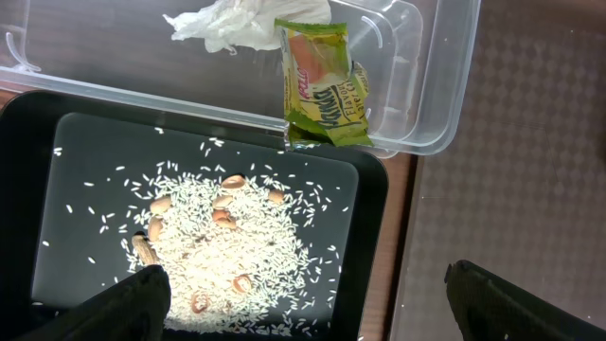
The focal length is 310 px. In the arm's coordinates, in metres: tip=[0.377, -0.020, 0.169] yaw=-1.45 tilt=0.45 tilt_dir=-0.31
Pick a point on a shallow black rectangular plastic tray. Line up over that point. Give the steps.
Shallow black rectangular plastic tray: pixel (34, 112)
Going straight down, the gripper lands at: (263, 200)
Gap right in the picture ≈ -0.158 m
Gap up in the picture ≈ 0.068 m
Picture right, in the arm's axes = (cos(yaw), sin(yaw)) = (cos(-1.45), sin(-1.45)) = (0.121, -0.993)
Picture up, in the arm's axes = (-sin(yaw), cos(yaw)) = (0.993, 0.121)
Move = gap right × picture right + gap up × picture up = -0.158 × (0.121, -0.993) + 0.068 × (0.993, 0.121) = (0.048, 0.165) m
Goal = tip + move = (0.377, -0.020) + (0.048, 0.165) = (0.425, 0.145) m
Distance to move = √(0.048² + 0.165²) = 0.172 m
Lined up already (within 0.02 m)? 0.172 ≥ 0.02, so no
